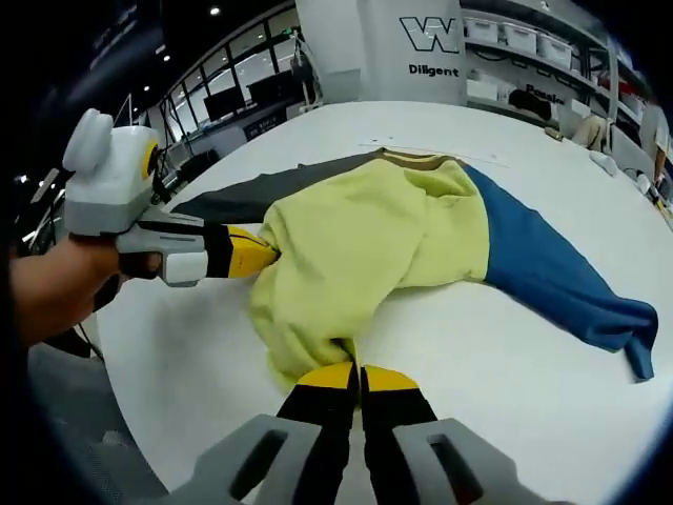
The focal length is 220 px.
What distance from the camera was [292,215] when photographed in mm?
181

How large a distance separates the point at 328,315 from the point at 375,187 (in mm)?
139

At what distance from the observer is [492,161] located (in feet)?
0.95

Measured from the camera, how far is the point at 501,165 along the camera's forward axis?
280mm

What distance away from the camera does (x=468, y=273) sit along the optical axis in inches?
6.14

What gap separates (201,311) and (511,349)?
0.863 feet

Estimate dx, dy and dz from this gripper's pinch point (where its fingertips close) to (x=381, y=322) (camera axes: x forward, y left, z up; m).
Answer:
(0.021, -0.011, 0.014)

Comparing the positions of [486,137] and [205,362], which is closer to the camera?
[205,362]

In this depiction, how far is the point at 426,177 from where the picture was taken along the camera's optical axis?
22.7 cm

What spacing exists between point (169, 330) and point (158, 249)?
12.7 cm

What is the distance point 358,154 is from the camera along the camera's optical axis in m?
0.34

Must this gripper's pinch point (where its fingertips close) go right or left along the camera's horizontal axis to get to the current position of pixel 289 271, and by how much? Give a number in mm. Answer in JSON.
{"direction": "left", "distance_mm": 50}

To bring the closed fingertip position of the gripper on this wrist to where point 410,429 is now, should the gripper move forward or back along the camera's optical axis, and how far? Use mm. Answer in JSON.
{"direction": "back", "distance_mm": 75}

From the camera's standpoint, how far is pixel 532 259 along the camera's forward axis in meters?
0.15

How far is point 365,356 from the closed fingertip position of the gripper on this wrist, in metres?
0.008

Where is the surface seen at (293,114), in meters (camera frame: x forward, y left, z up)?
(1.902, 0.569, 1.564)

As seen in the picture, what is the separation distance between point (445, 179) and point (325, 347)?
218mm

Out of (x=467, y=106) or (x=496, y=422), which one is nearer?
(x=496, y=422)

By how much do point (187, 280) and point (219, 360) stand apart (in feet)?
0.24

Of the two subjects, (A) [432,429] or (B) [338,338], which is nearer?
(A) [432,429]

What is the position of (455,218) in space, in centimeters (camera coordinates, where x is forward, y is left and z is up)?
(19.5, -10.4, 4.4)

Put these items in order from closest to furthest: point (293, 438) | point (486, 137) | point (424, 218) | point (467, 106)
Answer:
point (293, 438), point (424, 218), point (486, 137), point (467, 106)

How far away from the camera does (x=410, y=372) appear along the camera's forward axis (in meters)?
0.12

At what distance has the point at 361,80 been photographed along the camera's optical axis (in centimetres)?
158.1

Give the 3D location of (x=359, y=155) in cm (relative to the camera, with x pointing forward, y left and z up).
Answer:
(34.0, -1.8, 18.0)

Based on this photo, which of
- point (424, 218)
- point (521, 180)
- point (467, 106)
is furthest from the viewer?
point (467, 106)

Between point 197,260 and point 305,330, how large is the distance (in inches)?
3.20
